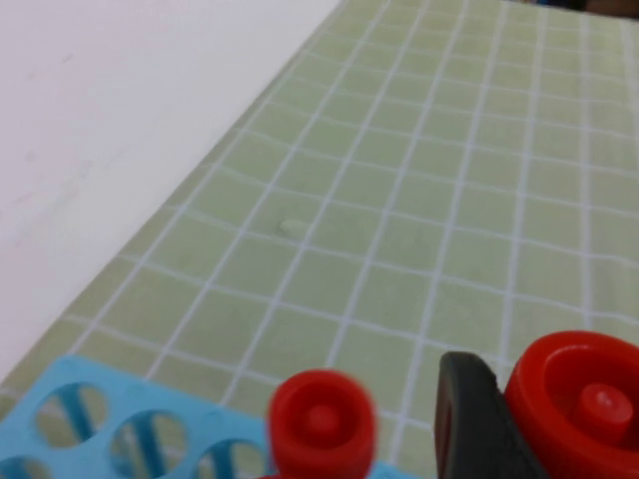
Point (160, 306) is farther from the camera than point (103, 460) by 5.0 inches.
Point (309, 239) is farther from the camera than point (34, 457) by 6.6 inches.
Point (122, 137) is farther from the camera than point (284, 461) by 7.3 inches.
